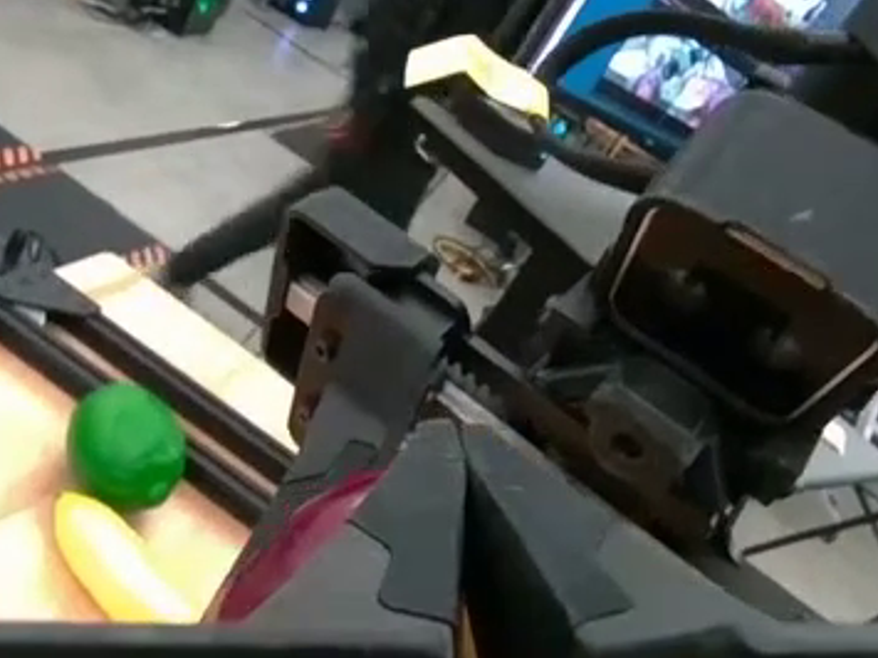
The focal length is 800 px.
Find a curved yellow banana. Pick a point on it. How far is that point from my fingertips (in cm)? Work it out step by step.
Where the fingertips would meet: pixel (449, 469), depth: about 11.0 cm
Curved yellow banana: pixel (102, 545), depth: about 43.0 cm
Ahead = object depth - fingertip depth = 43.0 - 11.0 = 32.0 cm
Right of the fingertips: about -15.7 cm
Down from the fingertips: about 9.7 cm
Distance = sqrt(ahead^2 + right^2 + down^2) = sqrt(32.0^2 + (-15.7)^2 + 9.7^2) = 36.9 cm
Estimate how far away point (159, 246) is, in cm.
243.7
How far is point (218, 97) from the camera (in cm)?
378.2
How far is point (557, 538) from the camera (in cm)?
7.2
